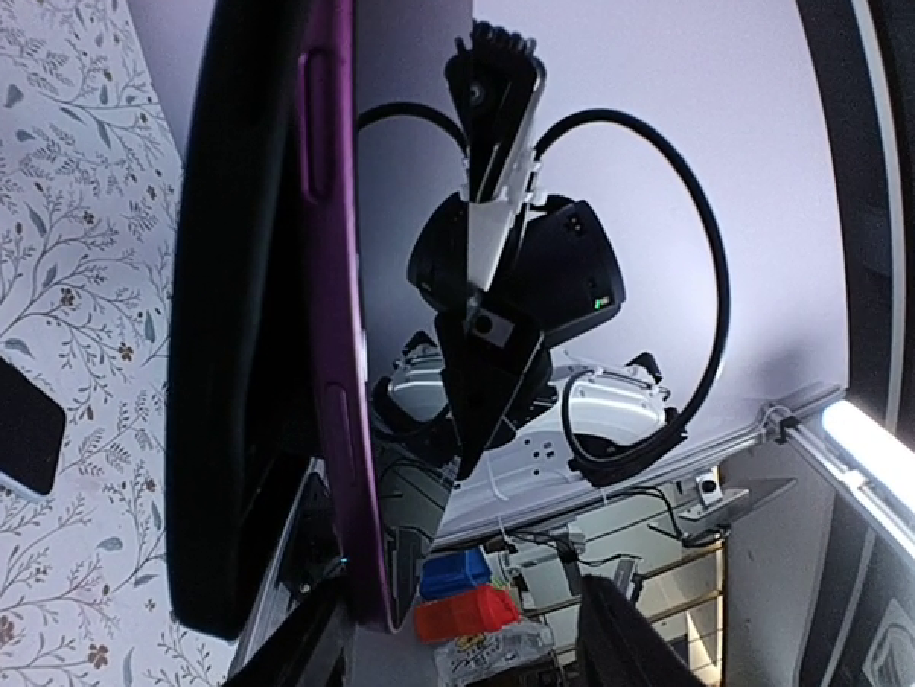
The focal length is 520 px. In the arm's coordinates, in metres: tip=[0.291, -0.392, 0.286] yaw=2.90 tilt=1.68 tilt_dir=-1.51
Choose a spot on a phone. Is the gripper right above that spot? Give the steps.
Phone: pixel (23, 425)
Where the gripper would land: (388, 622)
Error right in the image ≈ -0.079 m
Error up in the image ≈ 0.143 m
Image right, in the arm's axes = (cos(yaw), sin(yaw)) = (cos(2.90), sin(2.90)) = (-0.971, 0.239)
Image up, in the arm's axes = (-sin(yaw), cos(yaw)) = (-0.239, -0.971)
Move = error right × image right + error up × image up = -0.079 × (-0.971, 0.239) + 0.143 × (-0.239, -0.971) = (0.043, -0.158) m
Goal = tip + move = (0.291, -0.392) + (0.043, -0.158) = (0.334, -0.550) m
Distance to move = √(0.043² + (-0.158)²) = 0.164 m
Lined up (within 0.02 m)? 0.164 ≥ 0.02, so no
